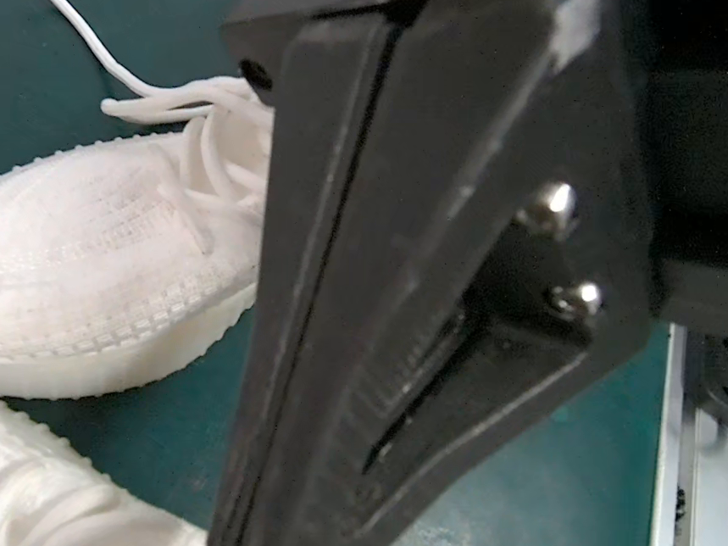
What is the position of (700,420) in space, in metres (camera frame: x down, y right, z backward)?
(0.072, 0.168, -0.319)

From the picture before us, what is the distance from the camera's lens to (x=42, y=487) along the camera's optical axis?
0.408 ft

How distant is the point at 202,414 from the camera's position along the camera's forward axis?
0.201 meters

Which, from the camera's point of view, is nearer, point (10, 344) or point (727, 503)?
point (10, 344)

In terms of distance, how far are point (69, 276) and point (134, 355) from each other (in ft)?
0.105

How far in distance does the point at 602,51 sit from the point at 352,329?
0.127 feet

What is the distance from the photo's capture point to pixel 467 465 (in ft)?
0.297

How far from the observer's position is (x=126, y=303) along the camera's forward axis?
168 millimetres

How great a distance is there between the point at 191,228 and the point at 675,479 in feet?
0.830

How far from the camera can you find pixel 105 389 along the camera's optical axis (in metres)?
0.180

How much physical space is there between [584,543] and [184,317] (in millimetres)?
189

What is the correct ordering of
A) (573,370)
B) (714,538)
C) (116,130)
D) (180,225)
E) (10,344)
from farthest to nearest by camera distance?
(714,538) > (116,130) > (180,225) > (10,344) > (573,370)

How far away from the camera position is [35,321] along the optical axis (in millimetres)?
158

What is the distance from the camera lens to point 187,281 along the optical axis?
0.177 meters

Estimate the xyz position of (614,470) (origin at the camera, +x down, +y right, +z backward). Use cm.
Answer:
(8.7, 11.3, -27.9)

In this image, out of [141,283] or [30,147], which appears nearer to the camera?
[141,283]

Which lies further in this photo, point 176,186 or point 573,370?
point 176,186

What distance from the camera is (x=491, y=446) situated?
92 millimetres

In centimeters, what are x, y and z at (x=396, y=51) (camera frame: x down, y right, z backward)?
(-2.5, 0.3, -7.4)

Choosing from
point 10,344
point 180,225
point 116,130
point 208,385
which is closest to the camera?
point 10,344

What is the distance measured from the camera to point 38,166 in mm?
188

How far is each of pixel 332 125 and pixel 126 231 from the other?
125 mm

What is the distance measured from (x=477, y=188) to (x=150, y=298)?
0.133 metres
